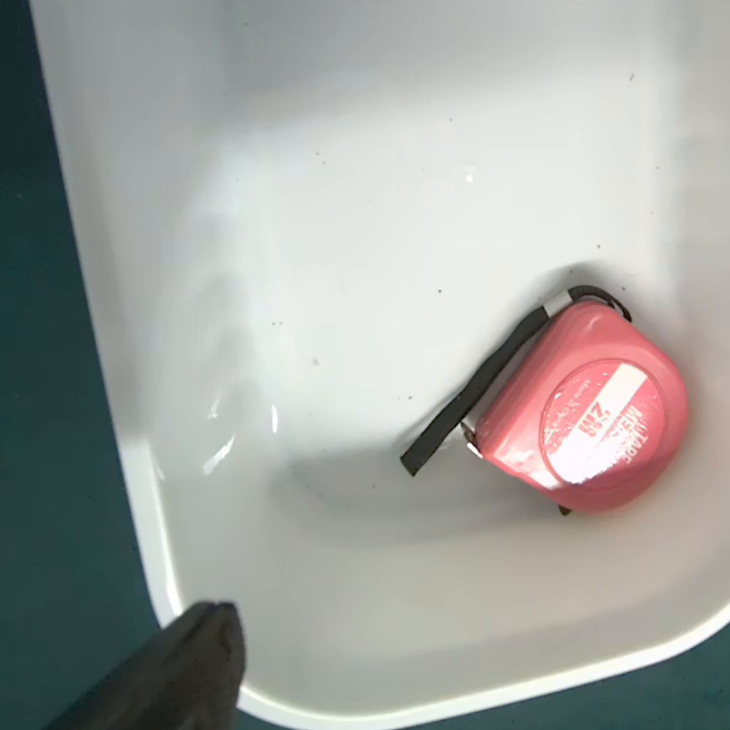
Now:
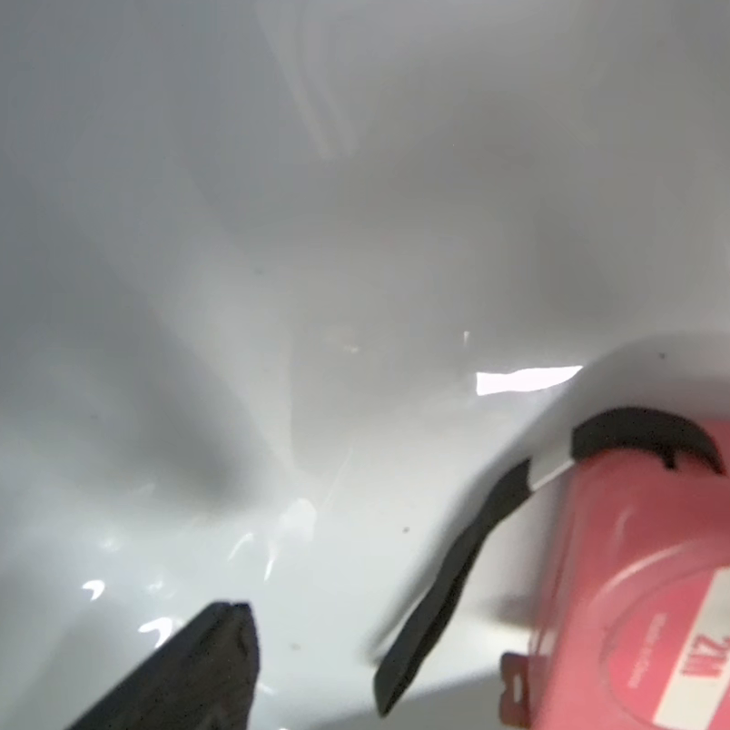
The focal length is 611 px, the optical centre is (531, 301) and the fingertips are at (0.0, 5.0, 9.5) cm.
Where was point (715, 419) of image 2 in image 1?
[620, 297]
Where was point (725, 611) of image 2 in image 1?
[612, 392]
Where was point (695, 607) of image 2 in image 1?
[602, 384]
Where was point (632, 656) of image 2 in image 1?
[561, 407]
